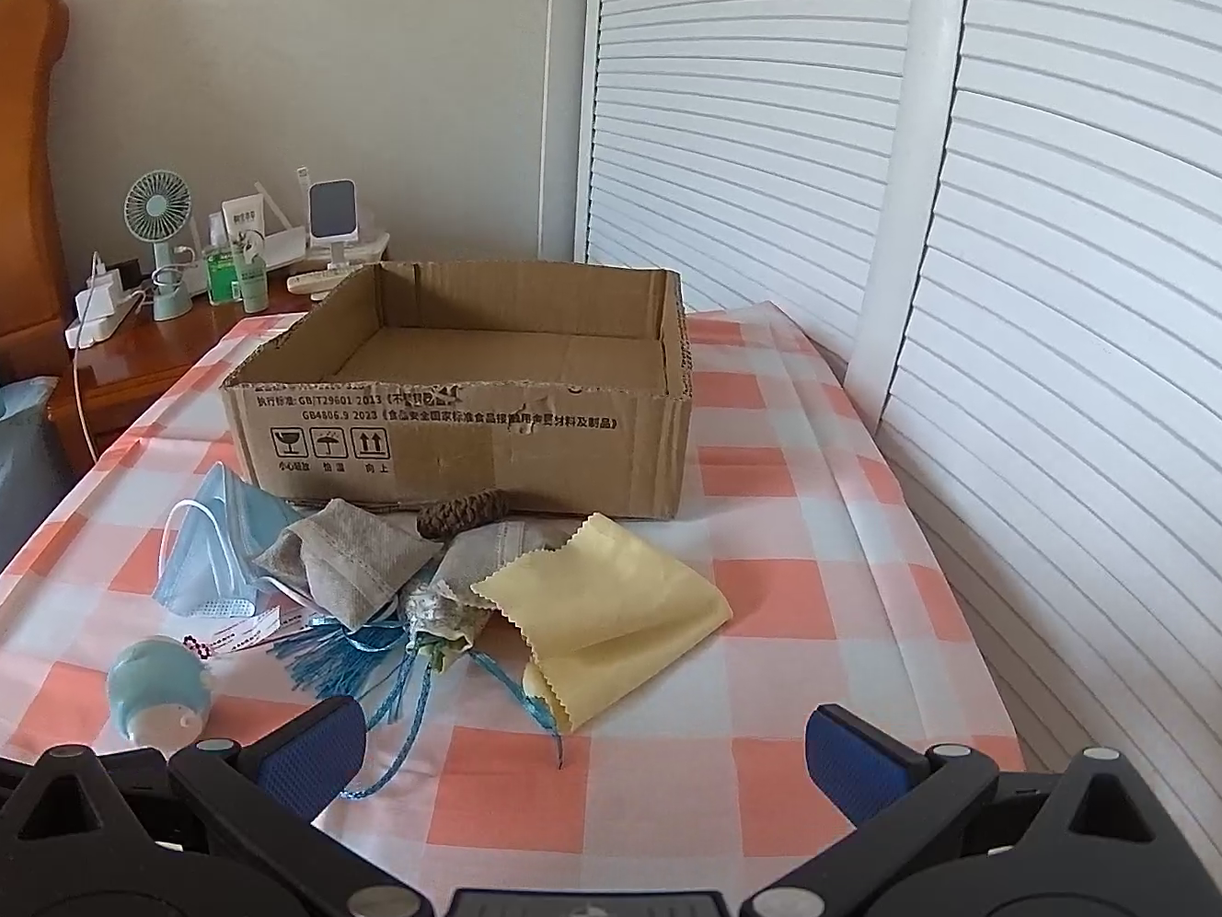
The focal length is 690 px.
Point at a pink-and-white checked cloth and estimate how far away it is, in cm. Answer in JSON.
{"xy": [685, 785], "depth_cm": 24.4}
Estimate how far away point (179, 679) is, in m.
0.232
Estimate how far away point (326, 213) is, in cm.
78.6
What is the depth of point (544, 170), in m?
1.055
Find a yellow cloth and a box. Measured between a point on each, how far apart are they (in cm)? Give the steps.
Yellow cloth: at (603, 611), depth ≈ 28.5 cm
Box: at (419, 432), depth ≈ 34.1 cm
Offset across the image ≈ 12.6 cm
Depth offset = 34.1 − 28.5 = 5.6 cm
Distance = √(offset across the image² + depth offset²) = √(12.6² + 5.6²) = 13.8 cm
